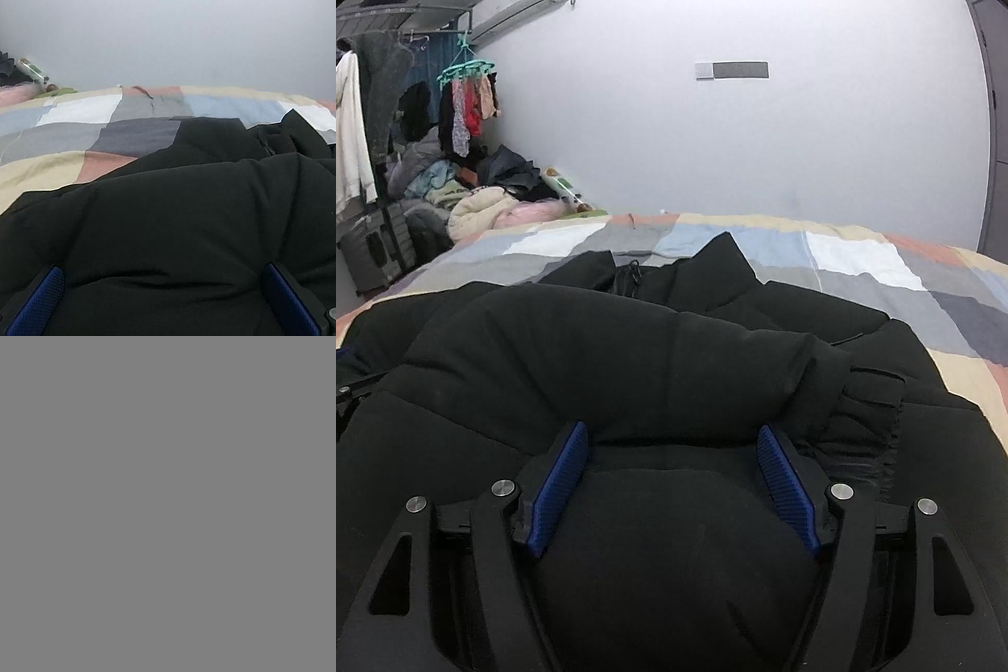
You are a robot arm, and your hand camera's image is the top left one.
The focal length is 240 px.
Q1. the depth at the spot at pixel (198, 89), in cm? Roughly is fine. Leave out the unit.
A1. 66

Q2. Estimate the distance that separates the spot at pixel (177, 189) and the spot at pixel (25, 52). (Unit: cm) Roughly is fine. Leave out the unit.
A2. 179

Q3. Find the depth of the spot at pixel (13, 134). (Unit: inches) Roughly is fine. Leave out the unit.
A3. 18

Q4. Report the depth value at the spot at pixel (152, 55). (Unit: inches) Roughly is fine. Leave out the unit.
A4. 56

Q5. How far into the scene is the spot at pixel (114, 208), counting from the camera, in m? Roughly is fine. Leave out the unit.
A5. 0.11

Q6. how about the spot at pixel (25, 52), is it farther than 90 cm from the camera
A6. yes

